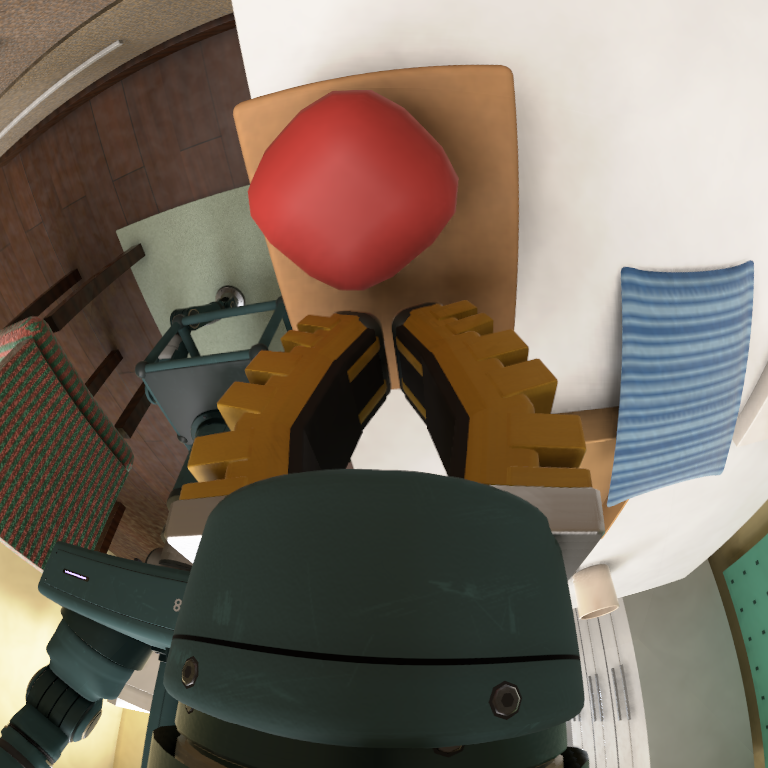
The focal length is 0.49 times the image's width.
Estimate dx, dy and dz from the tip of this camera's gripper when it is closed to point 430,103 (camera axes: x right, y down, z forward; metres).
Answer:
(0.013, -0.087, -0.018)

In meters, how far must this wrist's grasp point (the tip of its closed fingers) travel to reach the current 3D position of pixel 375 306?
0.04

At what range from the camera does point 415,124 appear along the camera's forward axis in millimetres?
74

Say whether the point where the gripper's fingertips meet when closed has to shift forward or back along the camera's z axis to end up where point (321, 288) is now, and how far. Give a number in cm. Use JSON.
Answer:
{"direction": "forward", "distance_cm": 3.0}

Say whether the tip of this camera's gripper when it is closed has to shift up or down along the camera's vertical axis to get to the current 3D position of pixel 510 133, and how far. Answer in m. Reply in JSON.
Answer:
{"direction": "up", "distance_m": 0.080}

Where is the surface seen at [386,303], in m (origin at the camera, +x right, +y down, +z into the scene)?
(0.001, -0.033, 0.152)

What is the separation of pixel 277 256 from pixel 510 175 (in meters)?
0.09

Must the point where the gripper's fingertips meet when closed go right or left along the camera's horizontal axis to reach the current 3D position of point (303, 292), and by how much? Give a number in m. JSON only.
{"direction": "left", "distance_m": 0.035}

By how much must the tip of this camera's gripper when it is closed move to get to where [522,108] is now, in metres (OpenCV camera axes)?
(0.076, -0.149, 0.045)

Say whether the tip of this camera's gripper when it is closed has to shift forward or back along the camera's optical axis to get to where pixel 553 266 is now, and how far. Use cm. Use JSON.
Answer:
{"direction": "forward", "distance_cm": 10.9}

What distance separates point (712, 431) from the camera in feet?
0.83

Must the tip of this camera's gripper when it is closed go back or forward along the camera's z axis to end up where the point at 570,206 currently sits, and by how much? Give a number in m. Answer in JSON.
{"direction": "forward", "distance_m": 0.081}

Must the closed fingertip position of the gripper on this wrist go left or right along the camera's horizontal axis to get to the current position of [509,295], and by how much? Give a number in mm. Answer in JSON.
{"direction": "right", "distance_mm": 50}

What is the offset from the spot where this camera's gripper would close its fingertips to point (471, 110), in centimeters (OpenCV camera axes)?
(2.7, -8.6, -1.7)

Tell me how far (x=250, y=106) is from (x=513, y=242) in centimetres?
10.9

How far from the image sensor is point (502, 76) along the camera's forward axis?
9.2 cm

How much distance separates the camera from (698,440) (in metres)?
0.26

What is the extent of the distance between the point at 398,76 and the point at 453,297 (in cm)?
8.8

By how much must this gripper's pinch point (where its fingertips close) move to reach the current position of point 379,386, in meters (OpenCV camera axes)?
(-0.004, 0.007, 0.002)

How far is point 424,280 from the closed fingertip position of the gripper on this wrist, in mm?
46
